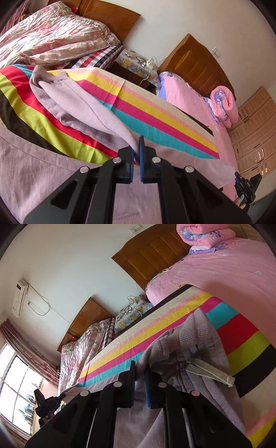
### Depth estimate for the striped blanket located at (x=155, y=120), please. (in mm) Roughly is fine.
346

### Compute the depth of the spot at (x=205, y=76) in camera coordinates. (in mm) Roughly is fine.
1264

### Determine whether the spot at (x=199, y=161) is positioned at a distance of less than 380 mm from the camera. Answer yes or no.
yes

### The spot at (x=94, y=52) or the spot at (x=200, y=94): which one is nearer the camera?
spot at (x=94, y=52)

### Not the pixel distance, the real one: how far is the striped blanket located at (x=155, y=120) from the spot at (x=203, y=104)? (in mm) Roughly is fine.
1230

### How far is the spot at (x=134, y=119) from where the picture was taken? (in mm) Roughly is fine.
302

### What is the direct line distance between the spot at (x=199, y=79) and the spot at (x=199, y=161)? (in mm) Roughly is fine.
1422

